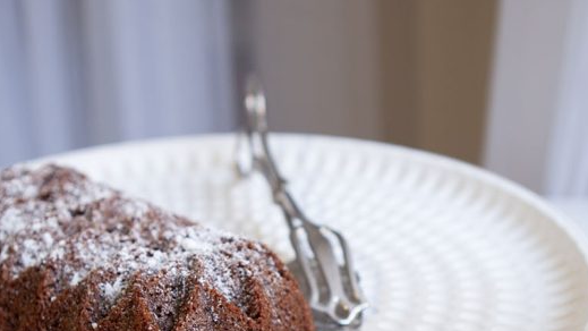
Which one's further back, the metal serving tong or the chocolate cake? -> the metal serving tong
Can you measure the chocolate cake at (111, 290) to the metal serving tong at (303, 232)? In cm, please. -> approximately 13.2 centimetres
